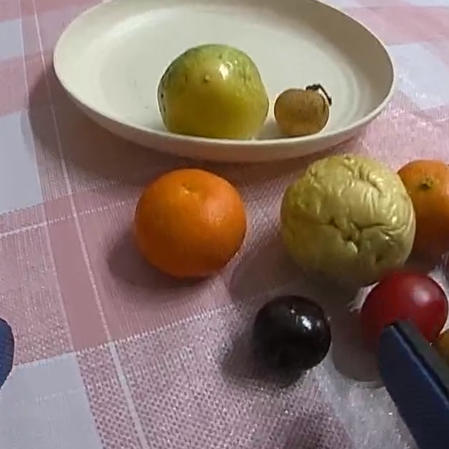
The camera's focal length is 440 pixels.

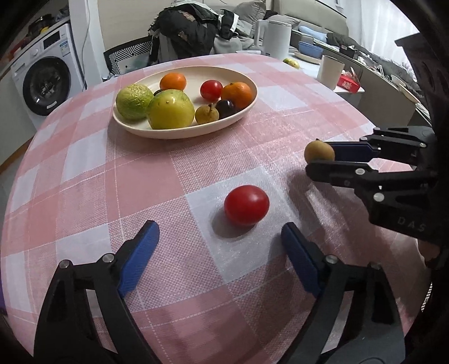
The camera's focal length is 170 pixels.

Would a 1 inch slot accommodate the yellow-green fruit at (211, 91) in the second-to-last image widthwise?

no

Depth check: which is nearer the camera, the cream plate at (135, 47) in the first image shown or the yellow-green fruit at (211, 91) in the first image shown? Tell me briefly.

The nearer one is the yellow-green fruit.

